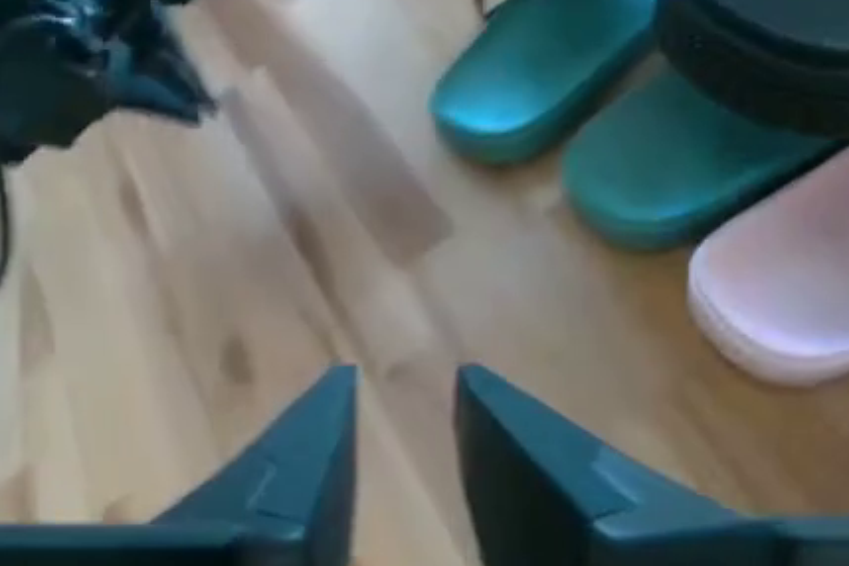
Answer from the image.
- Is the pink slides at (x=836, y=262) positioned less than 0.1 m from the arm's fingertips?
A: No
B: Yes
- A
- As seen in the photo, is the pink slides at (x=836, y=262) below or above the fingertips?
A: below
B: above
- B
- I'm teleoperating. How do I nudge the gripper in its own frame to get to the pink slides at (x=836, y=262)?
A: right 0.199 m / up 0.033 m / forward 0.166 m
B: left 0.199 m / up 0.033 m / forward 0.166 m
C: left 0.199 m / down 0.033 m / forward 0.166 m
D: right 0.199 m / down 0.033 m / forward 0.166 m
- D
